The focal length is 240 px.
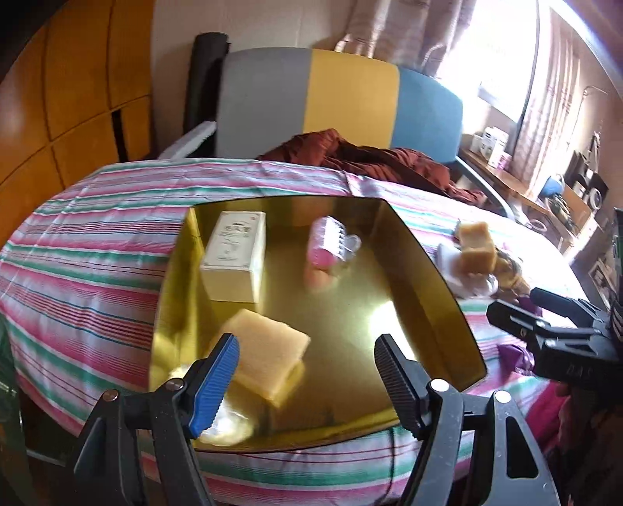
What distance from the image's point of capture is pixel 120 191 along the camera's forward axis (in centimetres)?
38.7

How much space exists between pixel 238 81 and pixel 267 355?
1.037m

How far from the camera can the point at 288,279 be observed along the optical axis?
272 millimetres

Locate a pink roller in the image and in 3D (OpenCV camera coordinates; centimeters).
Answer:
(327, 241), at (2.5, -3.5, 27.4)

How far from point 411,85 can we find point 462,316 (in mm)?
1039

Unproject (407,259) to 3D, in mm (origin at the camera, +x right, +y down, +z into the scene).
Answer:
(126, -16, 280)

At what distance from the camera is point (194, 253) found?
282 mm

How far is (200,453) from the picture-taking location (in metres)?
0.139

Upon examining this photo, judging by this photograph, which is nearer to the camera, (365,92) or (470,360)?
(470,360)

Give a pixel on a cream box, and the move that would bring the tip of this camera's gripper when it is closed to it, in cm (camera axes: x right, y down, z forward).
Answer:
[234, 257], offset (-6.7, -4.8, 8.7)

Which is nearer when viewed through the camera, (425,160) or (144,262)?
(144,262)

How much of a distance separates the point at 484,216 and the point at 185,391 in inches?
27.29

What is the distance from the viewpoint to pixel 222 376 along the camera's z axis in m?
0.091

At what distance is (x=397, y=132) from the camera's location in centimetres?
84.5

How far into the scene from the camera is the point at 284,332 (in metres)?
0.182

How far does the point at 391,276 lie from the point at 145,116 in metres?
1.384

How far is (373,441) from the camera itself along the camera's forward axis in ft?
0.525

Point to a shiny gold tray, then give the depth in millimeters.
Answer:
(351, 331), 236 millimeters

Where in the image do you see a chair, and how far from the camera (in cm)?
(343,97), 76.9 cm

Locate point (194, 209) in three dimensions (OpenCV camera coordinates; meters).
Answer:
(-0.143, -0.080, 0.275)

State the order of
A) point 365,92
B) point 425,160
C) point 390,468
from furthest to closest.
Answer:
point 365,92 → point 425,160 → point 390,468

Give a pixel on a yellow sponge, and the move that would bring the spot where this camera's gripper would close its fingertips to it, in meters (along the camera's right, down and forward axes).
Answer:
(269, 358), offset (-0.027, 0.029, 0.036)

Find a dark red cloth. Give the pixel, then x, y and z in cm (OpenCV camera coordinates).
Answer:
[370,156], at (17.7, -31.8, 58.7)
